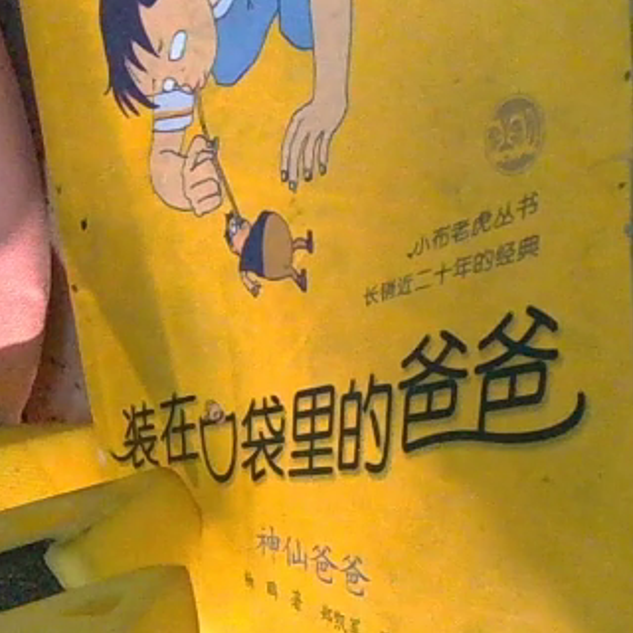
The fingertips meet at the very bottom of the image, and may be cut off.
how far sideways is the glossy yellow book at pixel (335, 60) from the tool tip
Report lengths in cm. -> From here, 1.3 cm left.
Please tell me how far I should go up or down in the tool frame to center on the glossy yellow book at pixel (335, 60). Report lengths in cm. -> Move the gripper 5.5 cm up.
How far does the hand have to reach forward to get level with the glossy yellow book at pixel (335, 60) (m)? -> I'd say 0.058 m.
